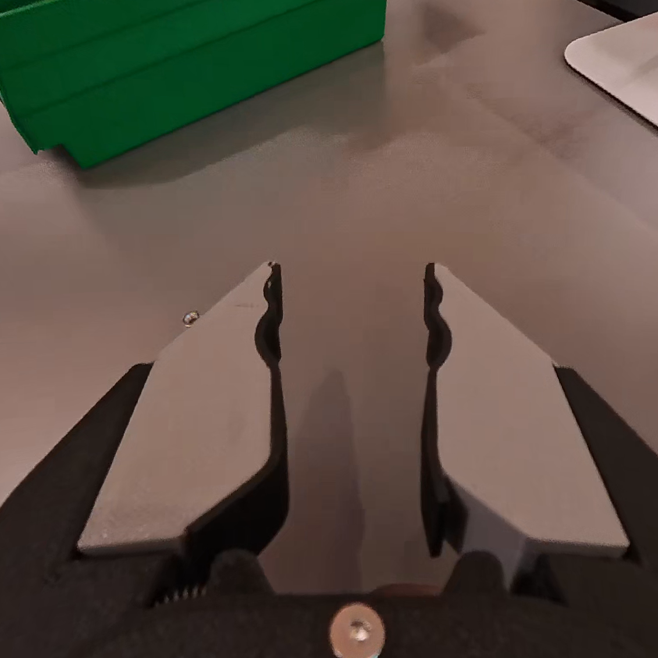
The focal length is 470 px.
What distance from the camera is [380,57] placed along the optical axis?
376mm

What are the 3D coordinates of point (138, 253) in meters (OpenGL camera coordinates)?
(-0.114, 0.047, -0.288)

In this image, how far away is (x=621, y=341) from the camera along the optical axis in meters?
0.222

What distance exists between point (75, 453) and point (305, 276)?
0.195m

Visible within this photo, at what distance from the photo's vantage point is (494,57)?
0.361m

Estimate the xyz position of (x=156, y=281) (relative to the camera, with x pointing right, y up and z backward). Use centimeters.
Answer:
(-9.9, 2.8, -27.4)

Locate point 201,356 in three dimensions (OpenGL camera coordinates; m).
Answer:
(-0.026, -0.005, -0.097)

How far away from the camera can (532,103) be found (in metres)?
0.326

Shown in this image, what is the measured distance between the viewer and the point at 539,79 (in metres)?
0.340

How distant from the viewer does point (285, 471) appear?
79 millimetres

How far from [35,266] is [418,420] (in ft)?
0.796

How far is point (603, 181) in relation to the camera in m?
0.279

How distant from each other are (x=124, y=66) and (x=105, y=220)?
0.093m

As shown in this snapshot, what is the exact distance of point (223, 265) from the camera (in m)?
0.276

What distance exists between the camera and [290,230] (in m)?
0.284
